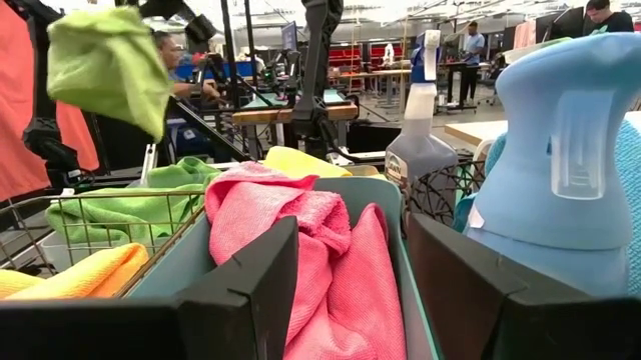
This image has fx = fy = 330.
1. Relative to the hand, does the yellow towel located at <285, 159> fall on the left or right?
Left
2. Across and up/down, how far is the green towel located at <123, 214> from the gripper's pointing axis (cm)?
Left: 23.5 cm, then down: 11.0 cm
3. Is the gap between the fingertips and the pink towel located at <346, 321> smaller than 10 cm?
No
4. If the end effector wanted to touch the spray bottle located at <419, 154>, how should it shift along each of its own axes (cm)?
Right: 12.3 cm, then down: 6.4 cm, then forward: 32.6 cm
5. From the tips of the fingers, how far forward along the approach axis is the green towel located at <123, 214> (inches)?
Roughly 9.4 in
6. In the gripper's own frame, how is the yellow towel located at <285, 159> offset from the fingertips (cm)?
Left: 6.5 cm, then down: 9.6 cm, then forward: 41.0 cm
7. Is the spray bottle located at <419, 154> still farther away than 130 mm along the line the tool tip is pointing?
Yes
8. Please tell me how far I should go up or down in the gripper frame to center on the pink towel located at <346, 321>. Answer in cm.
Down: 15.6 cm
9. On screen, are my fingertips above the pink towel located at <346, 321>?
Yes
